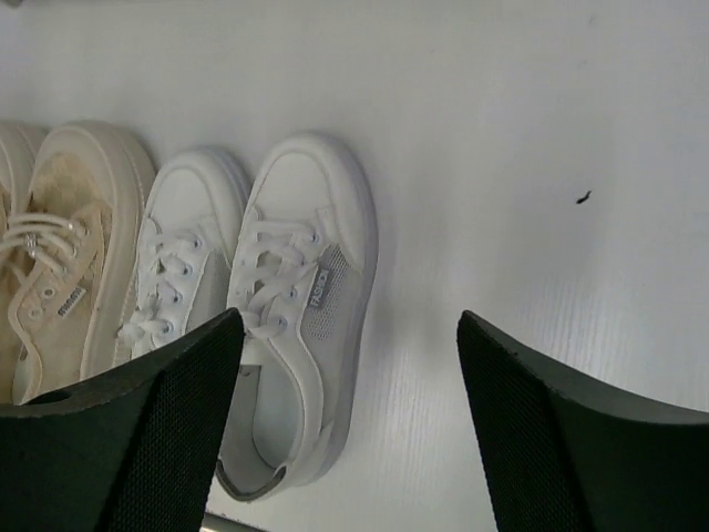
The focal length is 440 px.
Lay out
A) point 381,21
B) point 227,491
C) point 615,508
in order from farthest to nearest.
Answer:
point 381,21, point 227,491, point 615,508

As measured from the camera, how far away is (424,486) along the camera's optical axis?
0.966ft

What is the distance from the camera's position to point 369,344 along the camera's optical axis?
1.015 feet

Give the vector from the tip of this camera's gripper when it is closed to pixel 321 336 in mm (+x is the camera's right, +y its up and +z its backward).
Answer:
(-18, -24, -111)

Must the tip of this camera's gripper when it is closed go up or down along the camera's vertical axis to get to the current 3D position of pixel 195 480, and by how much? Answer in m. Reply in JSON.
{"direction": "down", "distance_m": 0.035}

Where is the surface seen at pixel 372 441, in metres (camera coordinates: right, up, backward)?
(0.012, -0.124, -0.305)

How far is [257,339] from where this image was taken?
0.806ft

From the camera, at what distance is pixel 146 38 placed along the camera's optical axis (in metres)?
0.372

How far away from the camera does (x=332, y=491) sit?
12.19 inches

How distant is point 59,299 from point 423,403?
263 millimetres

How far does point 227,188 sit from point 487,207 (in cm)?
18.1

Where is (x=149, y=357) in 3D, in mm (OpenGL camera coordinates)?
(-48, -21, -100)

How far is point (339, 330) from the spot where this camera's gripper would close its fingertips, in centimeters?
12.4

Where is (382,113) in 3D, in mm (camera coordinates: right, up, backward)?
(19, 111, -316)

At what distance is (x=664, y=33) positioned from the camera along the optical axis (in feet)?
0.902

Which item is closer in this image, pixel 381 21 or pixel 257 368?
pixel 257 368

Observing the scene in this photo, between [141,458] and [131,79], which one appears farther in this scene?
[131,79]

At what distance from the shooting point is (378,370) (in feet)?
1.006

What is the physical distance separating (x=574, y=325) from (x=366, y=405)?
0.150m

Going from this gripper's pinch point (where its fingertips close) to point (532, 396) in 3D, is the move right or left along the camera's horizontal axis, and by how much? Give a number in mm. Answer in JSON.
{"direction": "right", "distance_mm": 38}

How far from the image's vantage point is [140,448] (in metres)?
0.079

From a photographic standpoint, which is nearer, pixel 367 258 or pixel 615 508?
pixel 615 508

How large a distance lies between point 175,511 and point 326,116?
0.940 ft

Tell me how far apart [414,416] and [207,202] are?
20.5cm

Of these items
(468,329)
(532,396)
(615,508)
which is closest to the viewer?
(615,508)

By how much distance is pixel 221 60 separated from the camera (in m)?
0.352

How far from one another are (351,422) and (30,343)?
0.737 ft
